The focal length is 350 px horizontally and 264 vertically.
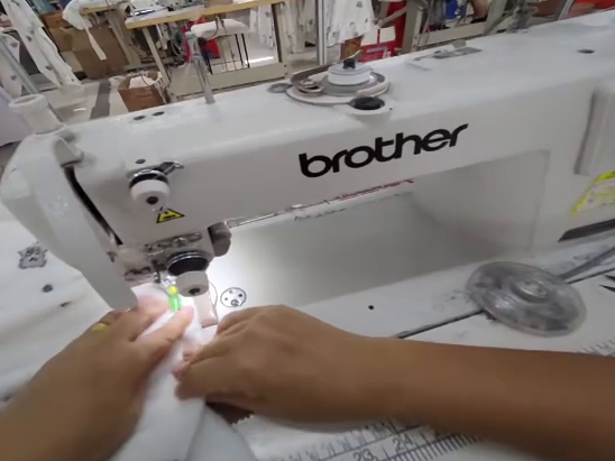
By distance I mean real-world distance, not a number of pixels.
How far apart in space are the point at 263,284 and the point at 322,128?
0.220 m

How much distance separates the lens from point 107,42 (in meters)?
2.551

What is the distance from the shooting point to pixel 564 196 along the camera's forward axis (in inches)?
11.31

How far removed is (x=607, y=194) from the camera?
306mm

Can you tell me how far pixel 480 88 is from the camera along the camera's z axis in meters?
0.180

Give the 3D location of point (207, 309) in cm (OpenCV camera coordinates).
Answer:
(-8.8, 8.8, 31.6)

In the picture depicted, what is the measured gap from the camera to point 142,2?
6.726ft

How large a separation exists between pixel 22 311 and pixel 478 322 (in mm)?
369

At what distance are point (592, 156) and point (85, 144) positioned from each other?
293 millimetres

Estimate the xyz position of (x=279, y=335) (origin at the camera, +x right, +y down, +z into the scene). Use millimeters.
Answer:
(-19, 79, 229)

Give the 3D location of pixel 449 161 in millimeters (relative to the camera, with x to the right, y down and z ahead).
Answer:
(76, -51, 205)

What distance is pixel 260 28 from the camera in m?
2.314

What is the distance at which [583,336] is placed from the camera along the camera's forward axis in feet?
1.009

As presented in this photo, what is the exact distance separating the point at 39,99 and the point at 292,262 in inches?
10.60

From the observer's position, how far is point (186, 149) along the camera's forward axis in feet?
0.485

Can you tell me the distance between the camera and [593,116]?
0.694ft

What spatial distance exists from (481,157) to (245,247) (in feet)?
0.759

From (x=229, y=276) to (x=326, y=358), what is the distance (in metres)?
0.144
